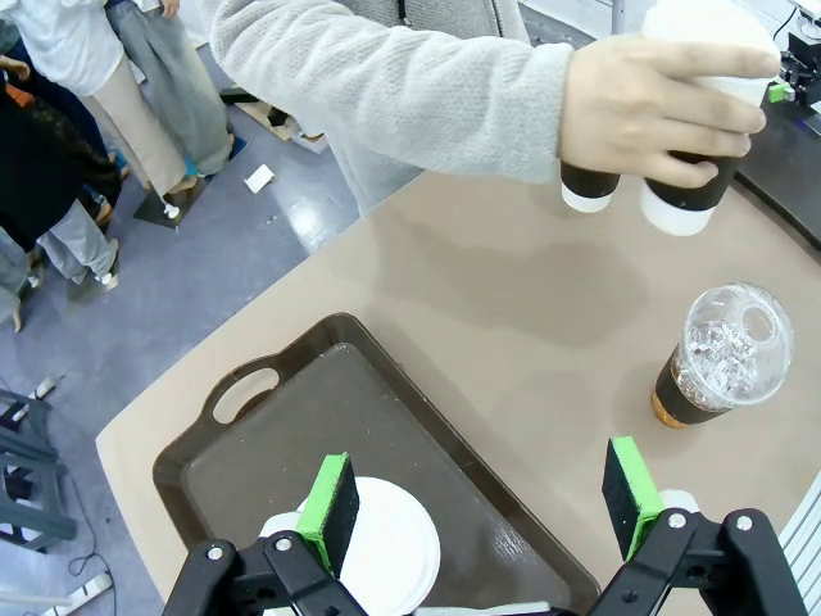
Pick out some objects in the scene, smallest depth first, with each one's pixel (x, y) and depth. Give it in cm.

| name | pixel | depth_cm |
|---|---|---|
| white round lid | [391, 564] | 23.1 |
| clear plastic cup | [734, 349] | 25.4 |
| brown serving tray | [339, 389] | 46.6 |
| white round lid | [579, 203] | 49.7 |
| power strip | [100, 583] | 119.0 |
| dark gray stool | [32, 443] | 135.3 |
| power strip | [49, 384] | 160.2 |

